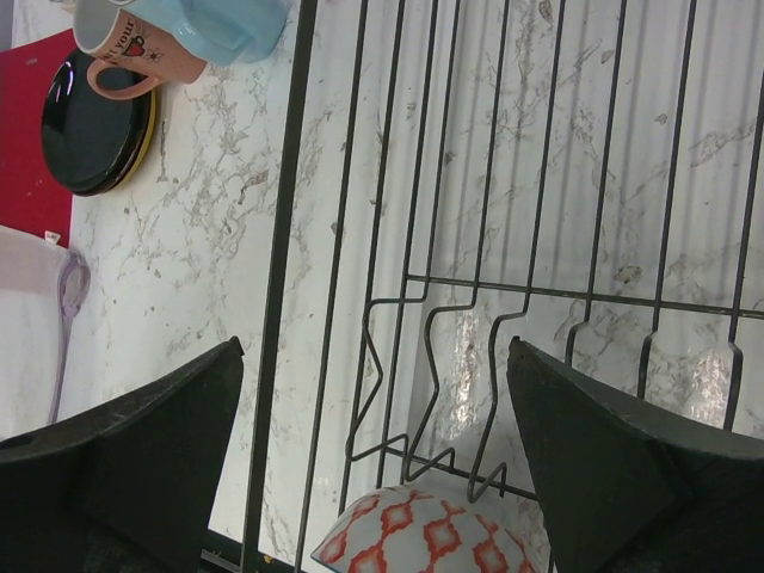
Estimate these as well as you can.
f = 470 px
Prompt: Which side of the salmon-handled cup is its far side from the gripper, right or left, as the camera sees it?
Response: left

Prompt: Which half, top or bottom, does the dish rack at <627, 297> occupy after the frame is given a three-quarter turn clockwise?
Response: top

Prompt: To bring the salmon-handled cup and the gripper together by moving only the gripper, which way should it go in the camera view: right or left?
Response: left

